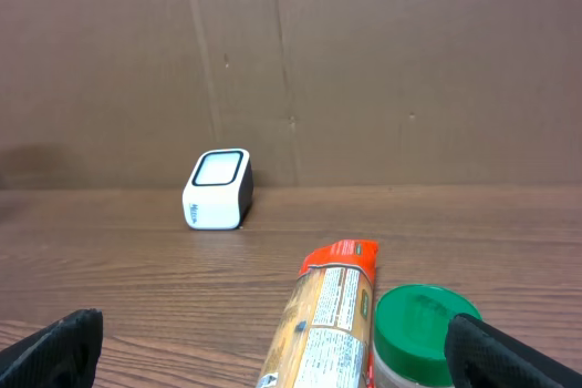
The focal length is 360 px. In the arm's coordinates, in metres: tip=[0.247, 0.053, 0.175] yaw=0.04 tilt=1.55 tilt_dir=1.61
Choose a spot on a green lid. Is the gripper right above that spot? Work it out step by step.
Green lid: pixel (417, 308)
Going straight down, the gripper lands: below the picture
Offset right in the picture ≈ 0.080 m
Offset up in the picture ≈ 0.112 m
Picture right, in the arm's axes = (cos(yaw), sin(yaw)) = (cos(0.04), sin(0.04)) = (0.999, 0.040)
Picture up, in the arm's axes = (-sin(yaw), cos(yaw)) = (-0.040, 0.999)
Move = offset right × picture right + offset up × picture up = 0.080 × (0.999, 0.040) + 0.112 × (-0.040, 0.999) = (0.075, 0.115) m
Goal = tip + move = (0.247, 0.053) + (0.075, 0.115) = (0.322, 0.168) m
Distance to move = √(0.075² + 0.115²) = 0.137 m
Lined up (within 0.02 m)? 0.137 ≥ 0.02, so no
